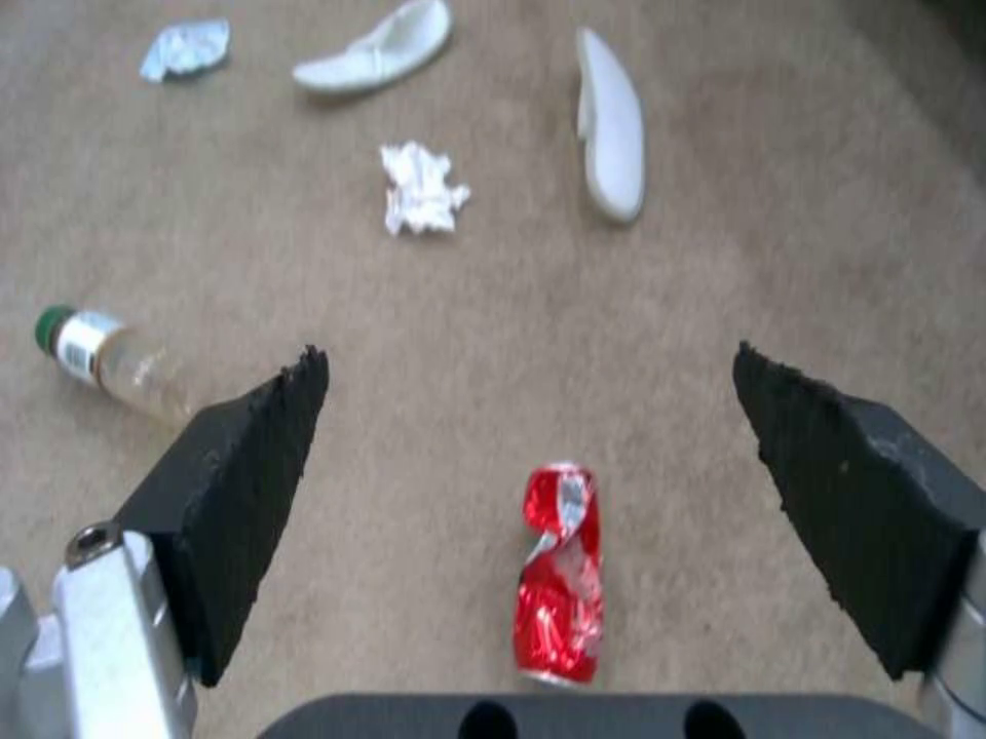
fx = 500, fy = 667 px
will need to grip the can, how wide is it
(1) 10 cm (2) 6 cm (3) 18 cm (4) 31 cm
2
